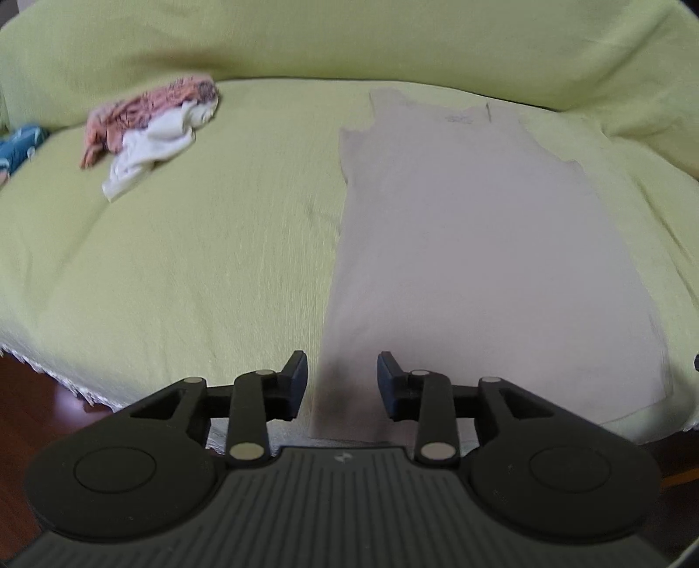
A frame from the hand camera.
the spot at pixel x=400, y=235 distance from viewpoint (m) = 0.30
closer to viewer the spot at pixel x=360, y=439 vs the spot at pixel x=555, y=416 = spot at pixel x=555, y=416
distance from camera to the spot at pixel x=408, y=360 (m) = 0.23
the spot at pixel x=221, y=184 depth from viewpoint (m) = 0.35
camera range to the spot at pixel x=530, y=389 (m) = 0.22
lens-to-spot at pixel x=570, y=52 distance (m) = 0.39
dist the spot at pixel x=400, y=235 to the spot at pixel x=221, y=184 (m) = 0.22
